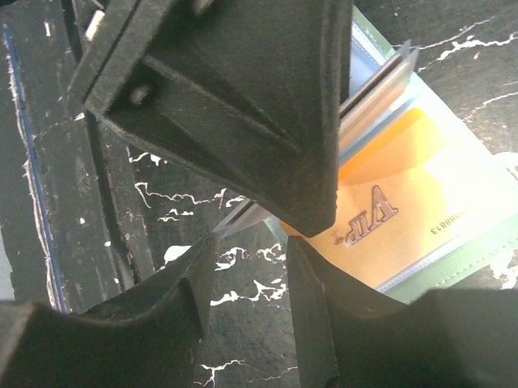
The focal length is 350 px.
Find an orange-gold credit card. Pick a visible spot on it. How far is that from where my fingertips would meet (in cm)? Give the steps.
Where the fingertips would meet: pixel (236, 239), depth ≈ 14.9 cm
Orange-gold credit card: pixel (424, 190), depth ≈ 15.1 cm
Ahead = object depth - fingertip depth = 15.1 - 14.9 = 0.2 cm
Right of the fingertips ≈ 8.1 cm
Down from the fingertips ≈ -2.1 cm
Distance = √(ahead² + right² + down²) = √(0.2² + 8.1² + (-2.1)²) = 8.4 cm
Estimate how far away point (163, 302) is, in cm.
7.6
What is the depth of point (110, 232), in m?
0.25
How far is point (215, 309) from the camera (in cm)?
21.4
